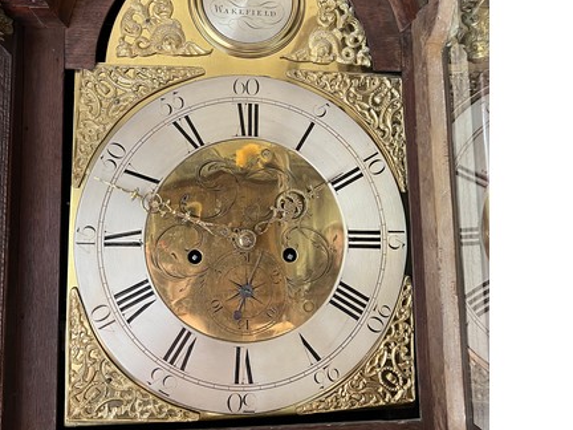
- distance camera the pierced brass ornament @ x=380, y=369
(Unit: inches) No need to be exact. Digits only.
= 36
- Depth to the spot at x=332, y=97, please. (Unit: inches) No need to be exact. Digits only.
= 37
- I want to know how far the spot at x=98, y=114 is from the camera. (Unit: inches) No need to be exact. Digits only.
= 36
